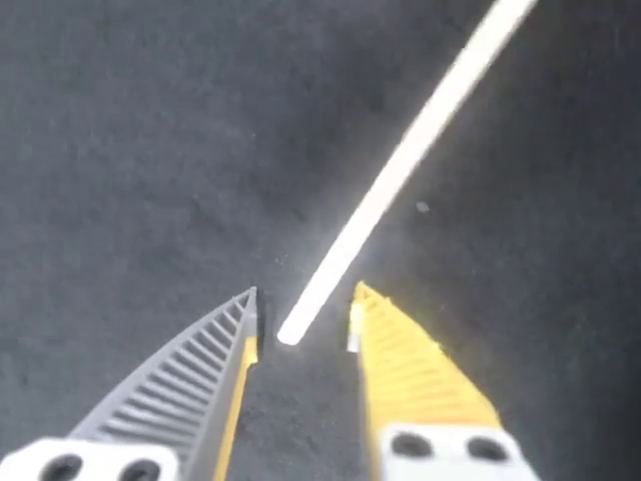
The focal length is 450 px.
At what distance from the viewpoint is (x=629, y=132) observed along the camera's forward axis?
0.130 meters

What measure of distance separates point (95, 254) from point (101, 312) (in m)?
0.024

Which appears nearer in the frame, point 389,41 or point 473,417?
point 473,417

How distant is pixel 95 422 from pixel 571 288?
13.4 centimetres

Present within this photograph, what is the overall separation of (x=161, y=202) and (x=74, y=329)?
0.230ft

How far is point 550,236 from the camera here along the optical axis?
5.51 inches

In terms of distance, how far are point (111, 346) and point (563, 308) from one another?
0.546 ft

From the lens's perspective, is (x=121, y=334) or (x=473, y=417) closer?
(x=473, y=417)

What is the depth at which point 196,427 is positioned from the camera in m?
0.082

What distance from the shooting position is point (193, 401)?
8.8cm

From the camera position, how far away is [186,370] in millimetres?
96

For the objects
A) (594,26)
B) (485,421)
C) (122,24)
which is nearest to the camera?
(485,421)

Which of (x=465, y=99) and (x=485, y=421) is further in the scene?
(x=465, y=99)

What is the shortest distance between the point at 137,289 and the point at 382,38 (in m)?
0.125

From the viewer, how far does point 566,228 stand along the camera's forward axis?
5.45 inches

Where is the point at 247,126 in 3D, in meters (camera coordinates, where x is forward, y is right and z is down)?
(0.154, -0.021, -0.036)

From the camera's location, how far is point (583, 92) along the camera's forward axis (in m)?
0.131

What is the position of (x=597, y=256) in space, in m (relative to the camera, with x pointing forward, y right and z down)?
(0.138, 0.087, 0.007)

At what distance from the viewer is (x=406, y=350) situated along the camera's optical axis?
10.2 centimetres

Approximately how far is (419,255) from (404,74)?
0.057 metres

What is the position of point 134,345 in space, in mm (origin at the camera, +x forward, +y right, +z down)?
(182, -69, 44)

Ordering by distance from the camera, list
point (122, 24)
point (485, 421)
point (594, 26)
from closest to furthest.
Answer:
point (485, 421), point (594, 26), point (122, 24)

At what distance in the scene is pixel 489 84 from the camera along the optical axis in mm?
136
